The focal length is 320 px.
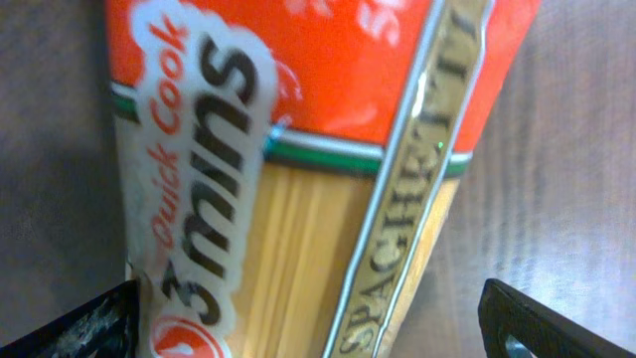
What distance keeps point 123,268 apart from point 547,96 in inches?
5.27

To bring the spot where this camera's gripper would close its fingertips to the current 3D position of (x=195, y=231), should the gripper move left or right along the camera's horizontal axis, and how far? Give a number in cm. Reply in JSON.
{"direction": "left", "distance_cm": 2.5}

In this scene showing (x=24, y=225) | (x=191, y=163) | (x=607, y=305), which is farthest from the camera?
(x=607, y=305)

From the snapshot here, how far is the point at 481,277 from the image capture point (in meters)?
0.112

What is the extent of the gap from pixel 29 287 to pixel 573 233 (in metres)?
0.176

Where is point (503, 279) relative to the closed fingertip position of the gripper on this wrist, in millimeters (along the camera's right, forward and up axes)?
(67, 19, -1)

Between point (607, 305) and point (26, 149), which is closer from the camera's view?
point (26, 149)

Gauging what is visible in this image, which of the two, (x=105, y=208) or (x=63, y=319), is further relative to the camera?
(x=105, y=208)

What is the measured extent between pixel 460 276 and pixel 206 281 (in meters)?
0.085

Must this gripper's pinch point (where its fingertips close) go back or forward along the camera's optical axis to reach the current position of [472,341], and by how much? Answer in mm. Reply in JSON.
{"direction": "forward", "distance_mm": 28}

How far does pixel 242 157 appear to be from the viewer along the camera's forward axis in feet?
0.199

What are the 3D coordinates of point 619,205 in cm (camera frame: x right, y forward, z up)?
(10.2, 10.7, -0.9)

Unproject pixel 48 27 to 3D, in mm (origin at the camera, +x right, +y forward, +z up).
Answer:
(-61, 73, 34)

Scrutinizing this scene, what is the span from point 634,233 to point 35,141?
0.188 meters

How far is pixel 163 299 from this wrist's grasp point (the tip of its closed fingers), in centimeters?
4.1

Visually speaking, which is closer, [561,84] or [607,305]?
[561,84]

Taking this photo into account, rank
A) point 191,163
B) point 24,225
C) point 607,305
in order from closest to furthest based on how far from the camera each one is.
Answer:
point 191,163 < point 24,225 < point 607,305

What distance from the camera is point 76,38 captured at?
0.074m

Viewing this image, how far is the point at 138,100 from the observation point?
64 millimetres

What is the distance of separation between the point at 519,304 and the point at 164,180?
84 millimetres

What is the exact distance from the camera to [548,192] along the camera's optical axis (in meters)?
0.102

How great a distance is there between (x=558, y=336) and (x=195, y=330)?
0.252 ft

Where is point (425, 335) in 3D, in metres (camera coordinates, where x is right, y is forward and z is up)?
(0.041, 0.119, -0.059)

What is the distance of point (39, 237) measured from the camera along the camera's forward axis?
91mm

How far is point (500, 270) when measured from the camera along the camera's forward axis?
112 millimetres

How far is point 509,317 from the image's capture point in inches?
2.95

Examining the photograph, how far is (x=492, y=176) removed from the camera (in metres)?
0.098
